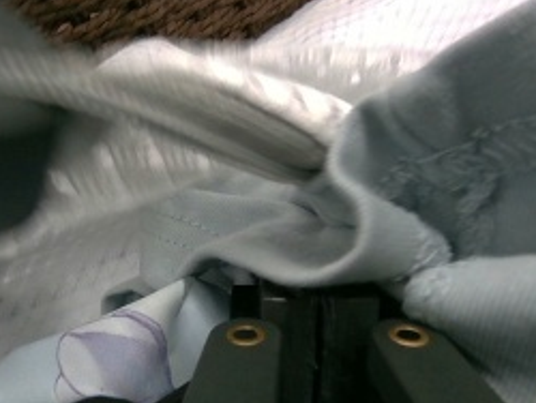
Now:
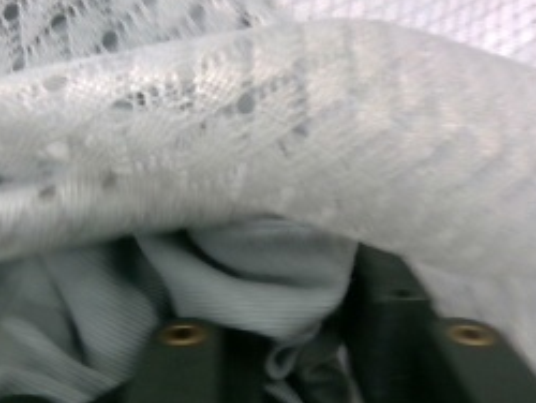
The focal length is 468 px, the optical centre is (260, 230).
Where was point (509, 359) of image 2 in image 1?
on the gripper
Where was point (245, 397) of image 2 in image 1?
on the gripper
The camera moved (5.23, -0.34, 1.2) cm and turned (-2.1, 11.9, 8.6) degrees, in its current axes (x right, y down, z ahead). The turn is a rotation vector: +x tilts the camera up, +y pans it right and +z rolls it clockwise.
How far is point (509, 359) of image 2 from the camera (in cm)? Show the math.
Same point in image 1: it moves with the camera, so can't triangulate
Depth ≈ 6.4 cm
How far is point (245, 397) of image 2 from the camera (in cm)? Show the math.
Same point in image 1: it moves with the camera, so can't triangulate
Depth ≈ 7.6 cm
